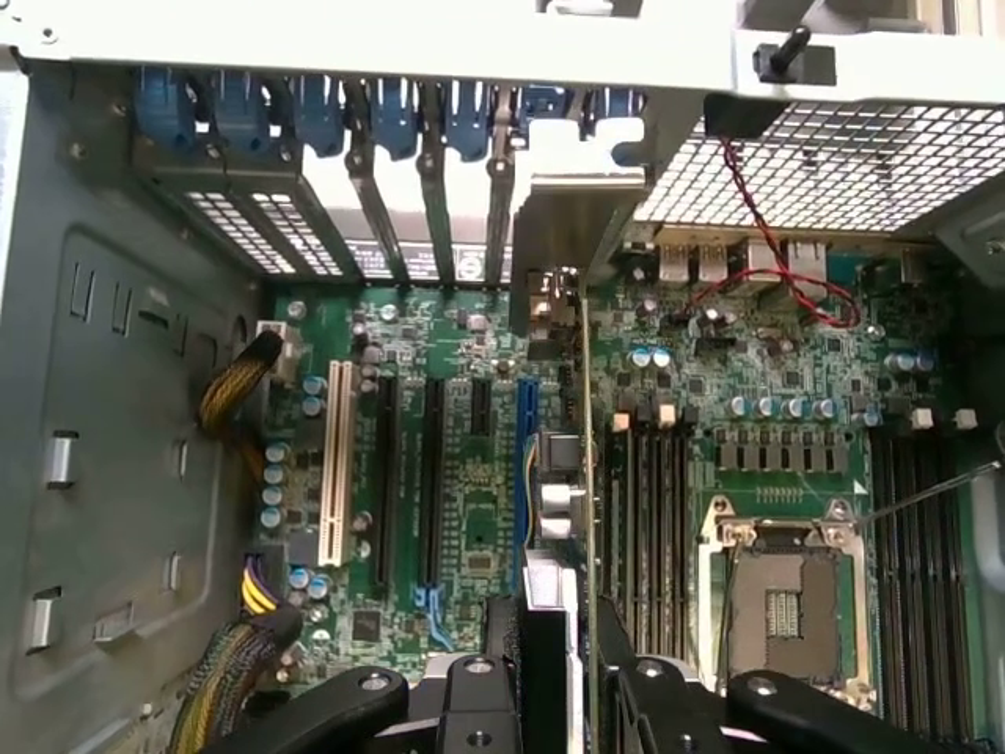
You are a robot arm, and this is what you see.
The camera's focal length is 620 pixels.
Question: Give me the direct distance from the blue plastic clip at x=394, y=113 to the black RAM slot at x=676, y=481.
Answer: 19.1cm

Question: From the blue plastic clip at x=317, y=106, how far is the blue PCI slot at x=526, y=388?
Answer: 14.7cm

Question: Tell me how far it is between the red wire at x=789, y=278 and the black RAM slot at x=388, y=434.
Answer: 18.1cm

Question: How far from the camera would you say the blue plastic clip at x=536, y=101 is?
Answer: 16.8cm

